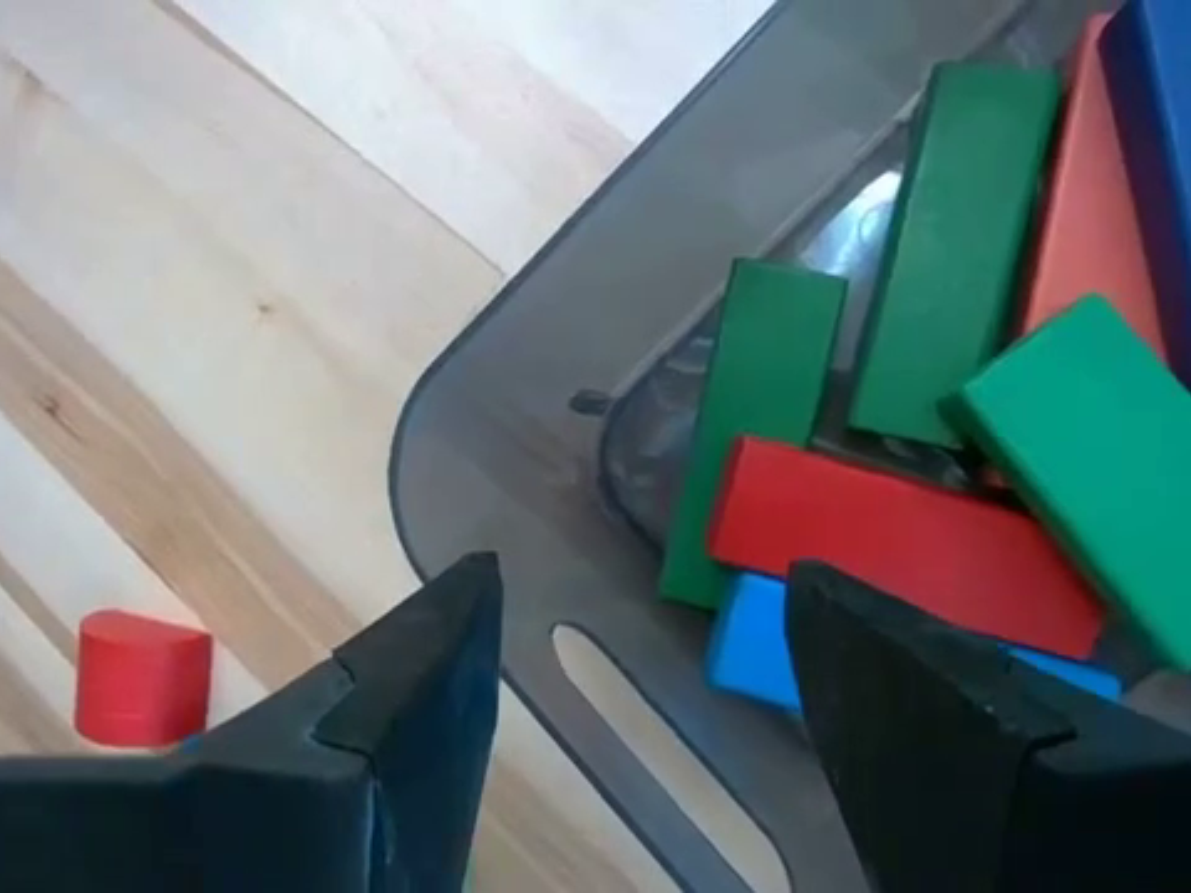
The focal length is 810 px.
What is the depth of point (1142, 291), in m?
0.147
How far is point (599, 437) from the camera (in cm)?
19.6
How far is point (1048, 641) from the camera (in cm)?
15.2
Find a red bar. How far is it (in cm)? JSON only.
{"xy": [896, 539], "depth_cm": 15.2}
